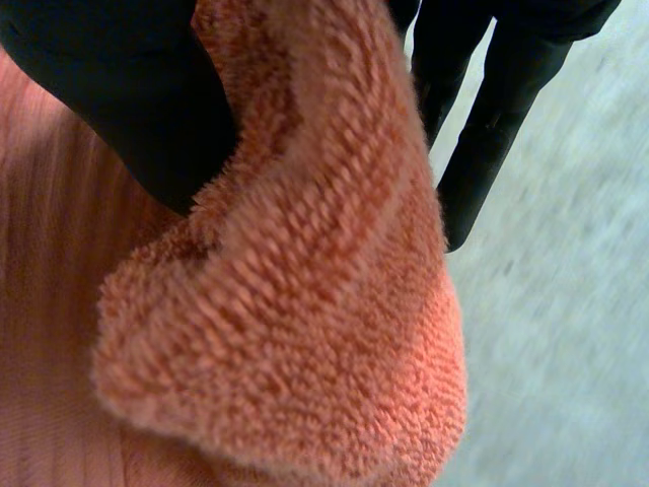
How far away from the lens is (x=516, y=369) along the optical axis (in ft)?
1.475

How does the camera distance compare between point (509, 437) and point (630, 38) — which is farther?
point (630, 38)

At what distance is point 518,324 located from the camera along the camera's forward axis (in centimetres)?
45.8

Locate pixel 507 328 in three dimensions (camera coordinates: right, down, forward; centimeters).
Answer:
(21.4, 10.1, 45.7)

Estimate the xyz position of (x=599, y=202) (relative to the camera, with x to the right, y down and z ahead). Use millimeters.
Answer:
(344, -47, 488)

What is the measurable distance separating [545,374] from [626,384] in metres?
0.094

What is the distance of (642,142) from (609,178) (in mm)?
70

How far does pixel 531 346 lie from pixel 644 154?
291 millimetres

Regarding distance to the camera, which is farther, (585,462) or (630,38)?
(630,38)

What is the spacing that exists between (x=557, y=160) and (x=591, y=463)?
1.147 feet

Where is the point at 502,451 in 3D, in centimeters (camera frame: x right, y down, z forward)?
(19.9, 23.2, 43.4)

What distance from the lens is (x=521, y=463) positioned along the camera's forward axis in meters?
0.433

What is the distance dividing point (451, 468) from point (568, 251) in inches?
11.18

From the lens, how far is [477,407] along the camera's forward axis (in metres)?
0.441

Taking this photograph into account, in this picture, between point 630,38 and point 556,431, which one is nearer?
point 556,431

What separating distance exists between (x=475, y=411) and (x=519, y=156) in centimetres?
30.8

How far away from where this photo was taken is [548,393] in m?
0.446

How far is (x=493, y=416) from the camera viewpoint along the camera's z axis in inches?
17.32

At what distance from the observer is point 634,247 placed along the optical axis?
47.9 centimetres

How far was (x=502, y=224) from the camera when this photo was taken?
47.8cm

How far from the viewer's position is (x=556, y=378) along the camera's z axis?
1.474 ft
